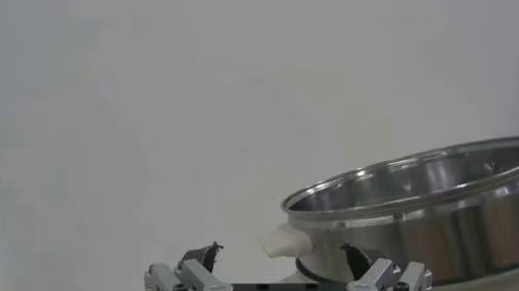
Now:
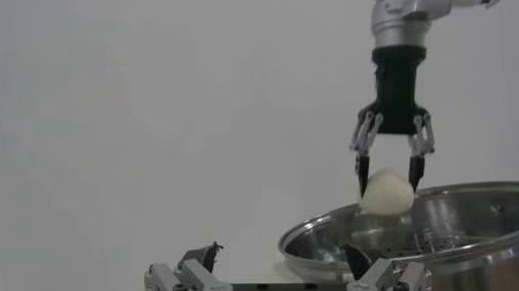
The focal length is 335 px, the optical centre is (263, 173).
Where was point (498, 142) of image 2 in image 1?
[490, 112]
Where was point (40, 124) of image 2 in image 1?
[32, 106]
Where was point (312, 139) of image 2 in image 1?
[307, 113]
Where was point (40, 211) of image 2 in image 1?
[36, 194]
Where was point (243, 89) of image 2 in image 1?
[236, 65]
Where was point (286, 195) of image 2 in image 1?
[283, 170]
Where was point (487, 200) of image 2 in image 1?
[481, 158]
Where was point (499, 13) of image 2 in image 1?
out of view
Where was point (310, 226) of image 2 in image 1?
[311, 191]
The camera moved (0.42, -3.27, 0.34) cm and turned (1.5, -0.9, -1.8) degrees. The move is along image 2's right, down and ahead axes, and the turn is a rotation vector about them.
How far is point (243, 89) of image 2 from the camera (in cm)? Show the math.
Same point in image 1: (236, 65)
Lens distortion: small
Corrected for the turn = (236, 65) rotated by (-1.5, 0.9, 1.8) degrees = (245, 74)
Shift in y = 74 - 89 = -15 px
Pixels from centre = 74 - 173 = -99 px
Depth = (focal length * move down - pixels from centre * move ahead) / shift = (335 * (-3.27) - (-99) * 0.34) / (-15) = (-1095.45 - (-33.66)) / (-15) = -1061.79 / (-15) = 70.8 cm
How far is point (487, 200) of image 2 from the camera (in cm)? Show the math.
Same point in image 1: (481, 158)
Lens distortion: small
Corrected for the turn = (481, 158) rotated by (-1.5, 0.9, 1.8) degrees = (489, 174)
Shift in y = 174 - 200 = -26 px
Pixels from centre = 174 - 173 = 1 px
Depth = (focal length * move down - pixels from centre * move ahead) / shift = (335 * (-3.27) - 1 * 0.34) / (-26) = (-1095.45 - 0.34) / (-26) = -1095.79 / (-26) = 42.1 cm
